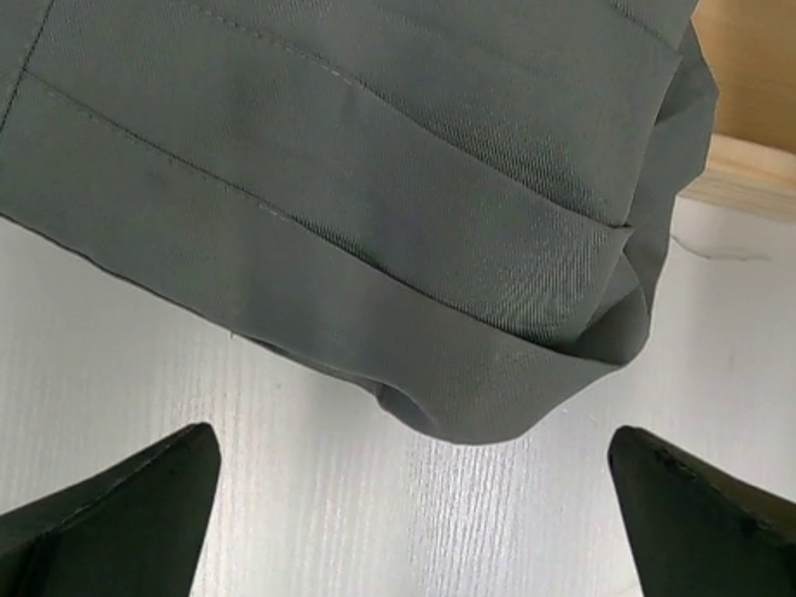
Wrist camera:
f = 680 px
Tell me the distance from the viewpoint to the grey pleated garment @ (341, 139). Maybe 185 millimeters.
How far is the grey pleated garment @ (341, 139) displaced sideways from the gripper fingers? That's 22 millimeters left.
